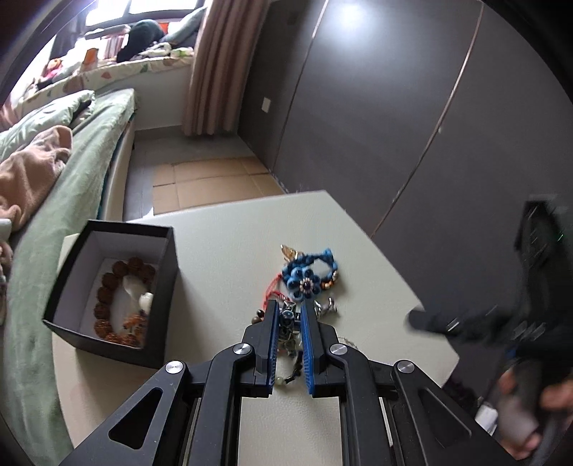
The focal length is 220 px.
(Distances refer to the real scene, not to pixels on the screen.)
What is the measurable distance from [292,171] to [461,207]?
31.79 inches

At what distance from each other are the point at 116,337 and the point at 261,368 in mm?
150

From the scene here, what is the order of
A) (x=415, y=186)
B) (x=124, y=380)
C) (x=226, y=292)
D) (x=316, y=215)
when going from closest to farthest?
(x=124, y=380) → (x=226, y=292) → (x=316, y=215) → (x=415, y=186)

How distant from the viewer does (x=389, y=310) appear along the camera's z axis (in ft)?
0.796

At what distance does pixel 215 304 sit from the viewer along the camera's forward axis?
0.201 m

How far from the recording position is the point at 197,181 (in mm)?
1043

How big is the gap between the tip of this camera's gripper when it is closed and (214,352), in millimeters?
93

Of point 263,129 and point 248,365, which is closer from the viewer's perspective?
point 248,365

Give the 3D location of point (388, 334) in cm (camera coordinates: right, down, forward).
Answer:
(11.5, 9.7, 22.0)

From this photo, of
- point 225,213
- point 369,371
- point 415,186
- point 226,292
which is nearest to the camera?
point 369,371

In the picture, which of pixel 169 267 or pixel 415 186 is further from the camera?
pixel 415 186

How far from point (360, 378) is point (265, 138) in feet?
4.489

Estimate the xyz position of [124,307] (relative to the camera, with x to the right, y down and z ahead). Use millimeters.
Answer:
(-155, 55, 161)

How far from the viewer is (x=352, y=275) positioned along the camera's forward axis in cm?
26.9

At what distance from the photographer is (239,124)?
1507 millimetres

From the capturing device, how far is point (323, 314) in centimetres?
22.3

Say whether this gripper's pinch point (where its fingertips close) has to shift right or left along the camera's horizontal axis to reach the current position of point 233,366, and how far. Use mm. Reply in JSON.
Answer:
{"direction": "left", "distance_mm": 19}

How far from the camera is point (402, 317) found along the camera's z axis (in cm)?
24.0

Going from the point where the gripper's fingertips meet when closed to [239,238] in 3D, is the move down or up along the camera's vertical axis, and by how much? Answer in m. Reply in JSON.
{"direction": "up", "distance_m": 0.048}

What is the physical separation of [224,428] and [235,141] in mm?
1711

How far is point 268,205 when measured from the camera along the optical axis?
0.321m

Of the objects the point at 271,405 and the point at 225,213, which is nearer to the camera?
the point at 271,405

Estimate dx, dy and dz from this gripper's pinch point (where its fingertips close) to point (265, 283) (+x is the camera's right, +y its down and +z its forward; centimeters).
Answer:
(-2.3, 0.2, 10.2)

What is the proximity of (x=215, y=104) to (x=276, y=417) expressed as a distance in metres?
1.610

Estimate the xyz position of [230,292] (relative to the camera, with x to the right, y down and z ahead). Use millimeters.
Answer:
(-59, 43, 214)

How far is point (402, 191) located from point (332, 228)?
0.414 m

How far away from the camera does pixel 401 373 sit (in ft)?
0.198
